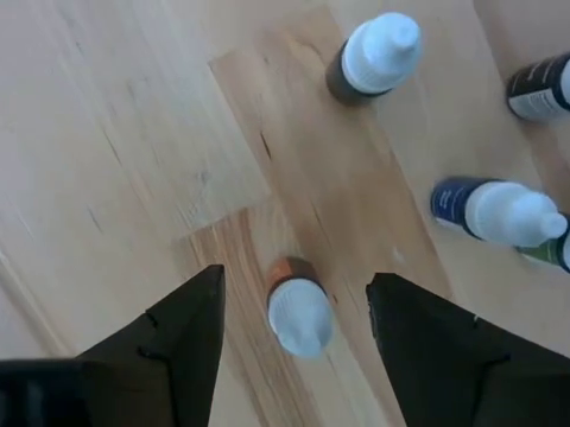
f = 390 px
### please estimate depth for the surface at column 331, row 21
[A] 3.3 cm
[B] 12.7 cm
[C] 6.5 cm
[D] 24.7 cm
[B] 12.7 cm

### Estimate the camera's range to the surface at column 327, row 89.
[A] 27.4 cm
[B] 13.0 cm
[B] 13.0 cm

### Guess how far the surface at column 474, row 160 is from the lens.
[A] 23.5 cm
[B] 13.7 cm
[B] 13.7 cm

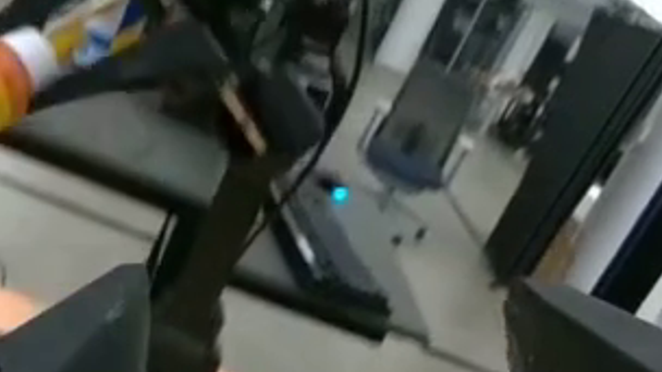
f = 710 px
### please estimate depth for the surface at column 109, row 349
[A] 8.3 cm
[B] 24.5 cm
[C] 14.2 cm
[A] 8.3 cm

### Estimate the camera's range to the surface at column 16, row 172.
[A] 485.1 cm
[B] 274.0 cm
[B] 274.0 cm

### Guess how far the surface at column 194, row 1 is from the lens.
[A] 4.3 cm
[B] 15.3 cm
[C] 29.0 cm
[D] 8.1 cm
[C] 29.0 cm

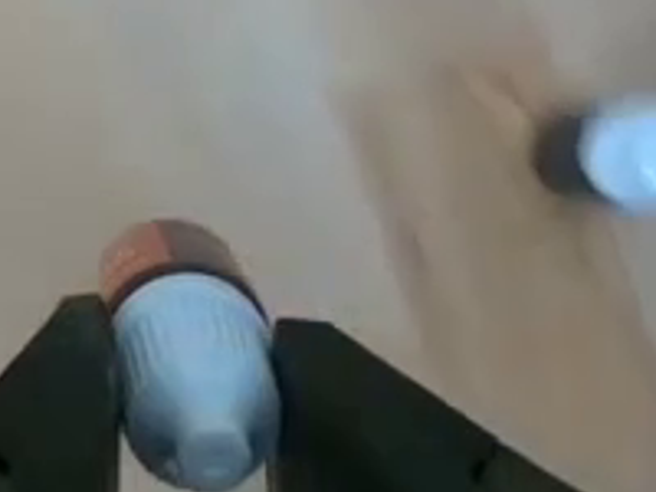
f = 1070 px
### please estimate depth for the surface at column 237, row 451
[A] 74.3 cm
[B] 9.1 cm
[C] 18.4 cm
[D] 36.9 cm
[B] 9.1 cm

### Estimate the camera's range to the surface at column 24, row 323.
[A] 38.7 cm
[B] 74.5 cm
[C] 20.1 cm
[C] 20.1 cm

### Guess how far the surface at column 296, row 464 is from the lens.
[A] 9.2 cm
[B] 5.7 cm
[A] 9.2 cm

